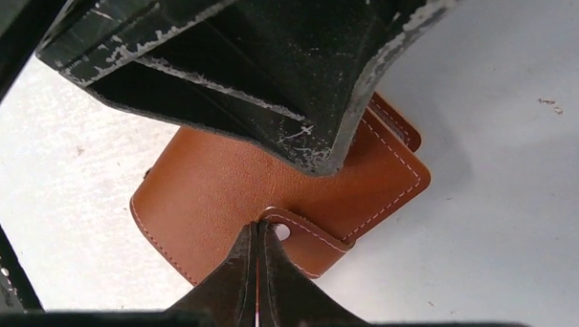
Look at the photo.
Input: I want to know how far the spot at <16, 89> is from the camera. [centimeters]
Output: 19.9
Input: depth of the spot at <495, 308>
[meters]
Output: 0.165
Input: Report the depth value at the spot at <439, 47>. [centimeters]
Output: 14.1
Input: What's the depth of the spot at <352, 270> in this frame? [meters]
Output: 0.177
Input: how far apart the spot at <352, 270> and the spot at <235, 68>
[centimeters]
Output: 11.9
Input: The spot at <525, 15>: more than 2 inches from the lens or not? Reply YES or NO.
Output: YES
